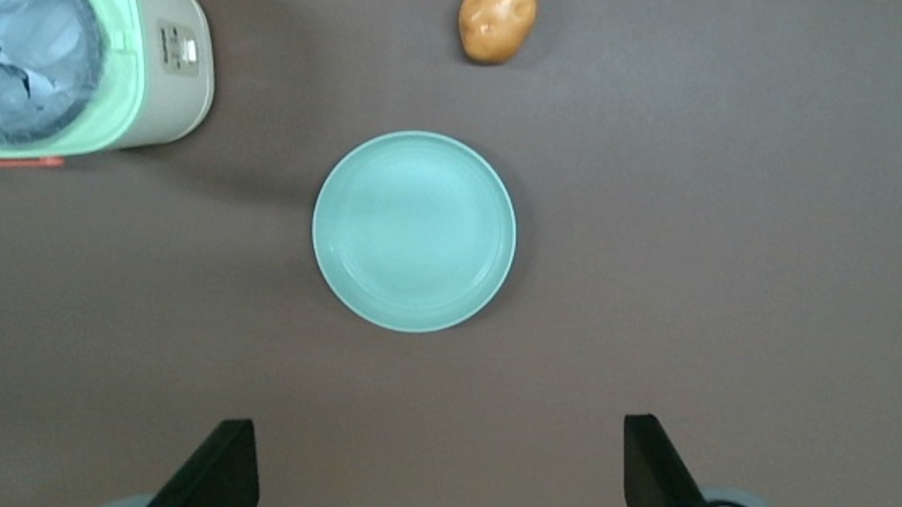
How wide should I open the fingers to get around the plate at pixel (416,212), in centimetres?
19.8 cm
